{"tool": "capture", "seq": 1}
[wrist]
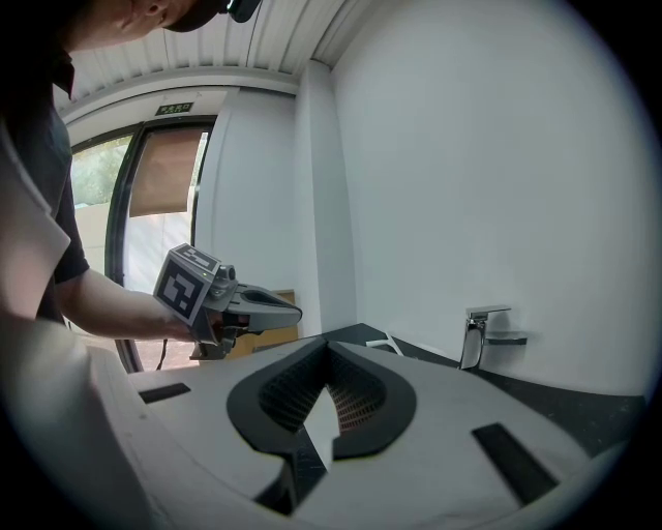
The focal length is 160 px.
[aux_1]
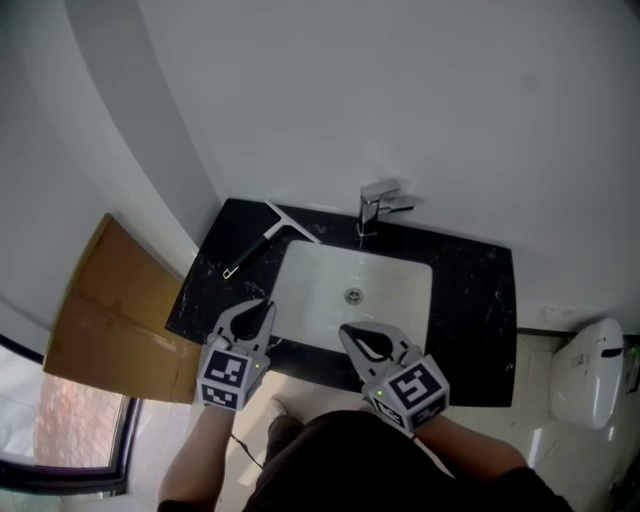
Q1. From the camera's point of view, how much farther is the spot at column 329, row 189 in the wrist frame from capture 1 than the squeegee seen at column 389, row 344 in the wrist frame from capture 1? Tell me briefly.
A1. Just about 244 millimetres.

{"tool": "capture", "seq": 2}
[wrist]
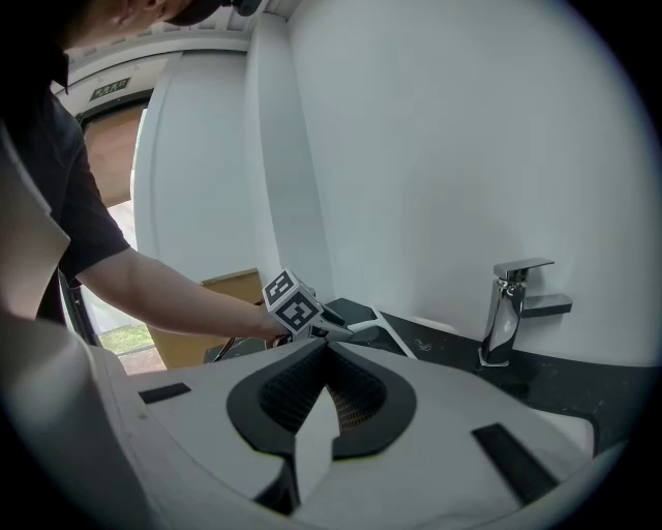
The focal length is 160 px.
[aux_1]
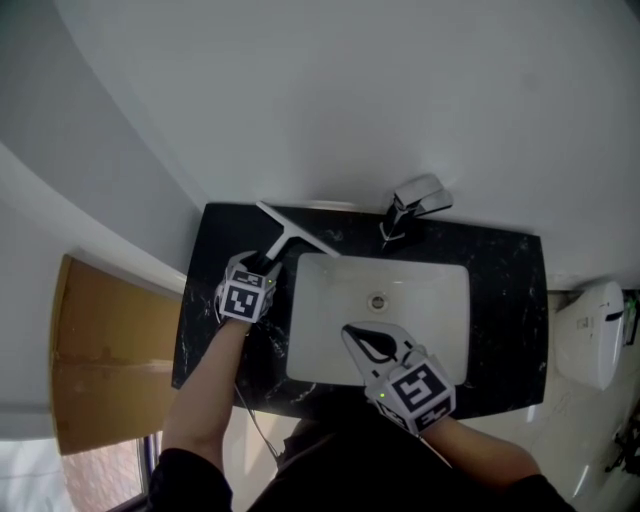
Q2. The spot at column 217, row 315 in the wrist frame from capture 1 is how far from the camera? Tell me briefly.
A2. 161 millimetres, roughly.

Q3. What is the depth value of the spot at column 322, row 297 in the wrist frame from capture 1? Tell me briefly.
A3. Depth: 693 millimetres.

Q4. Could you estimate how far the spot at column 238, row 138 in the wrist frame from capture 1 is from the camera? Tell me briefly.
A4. About 879 millimetres from the camera.

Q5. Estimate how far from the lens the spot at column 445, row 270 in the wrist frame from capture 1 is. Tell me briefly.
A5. Looks like 381 millimetres.

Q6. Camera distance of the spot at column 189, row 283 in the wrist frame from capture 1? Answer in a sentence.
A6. It's 136 millimetres away.

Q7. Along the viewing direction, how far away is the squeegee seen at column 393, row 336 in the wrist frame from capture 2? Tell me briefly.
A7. Estimated at 333 millimetres.

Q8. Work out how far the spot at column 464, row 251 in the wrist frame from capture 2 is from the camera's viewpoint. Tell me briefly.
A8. Close to 247 millimetres.

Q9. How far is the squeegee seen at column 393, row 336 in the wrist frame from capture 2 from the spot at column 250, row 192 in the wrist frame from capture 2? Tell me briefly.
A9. Roughly 818 millimetres in a straight line.

